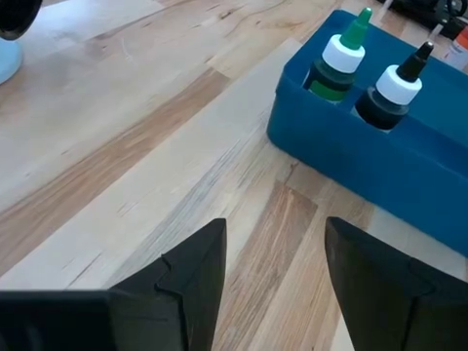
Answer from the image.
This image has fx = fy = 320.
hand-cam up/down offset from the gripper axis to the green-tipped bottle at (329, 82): Up 0.043m.
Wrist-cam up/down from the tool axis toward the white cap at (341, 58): Up.
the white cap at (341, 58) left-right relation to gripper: Right.
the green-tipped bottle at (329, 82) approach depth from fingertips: 0.142m.
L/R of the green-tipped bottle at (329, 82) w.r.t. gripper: Right.
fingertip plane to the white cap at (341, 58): 0.137m.
